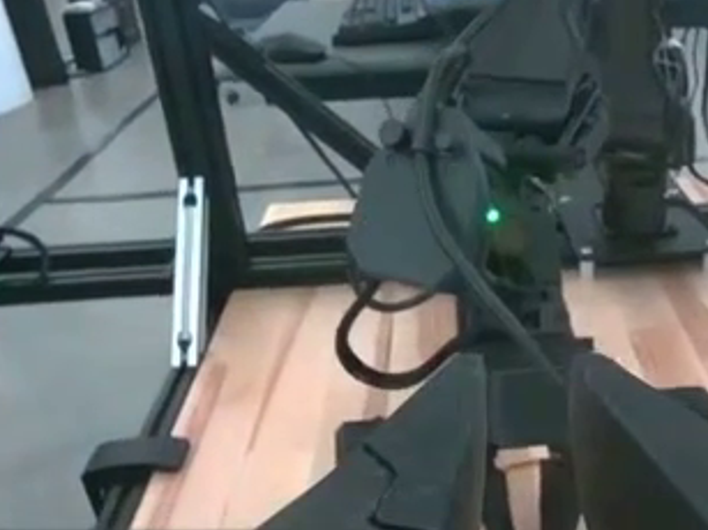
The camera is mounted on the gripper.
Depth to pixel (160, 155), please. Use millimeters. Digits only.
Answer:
3635
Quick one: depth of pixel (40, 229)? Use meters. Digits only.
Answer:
3.009
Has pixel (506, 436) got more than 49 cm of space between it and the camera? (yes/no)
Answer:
no
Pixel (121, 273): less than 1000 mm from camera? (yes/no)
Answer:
yes
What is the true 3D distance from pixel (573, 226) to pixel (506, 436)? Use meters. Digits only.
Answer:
0.372
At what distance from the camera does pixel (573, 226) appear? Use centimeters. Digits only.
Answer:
65.2
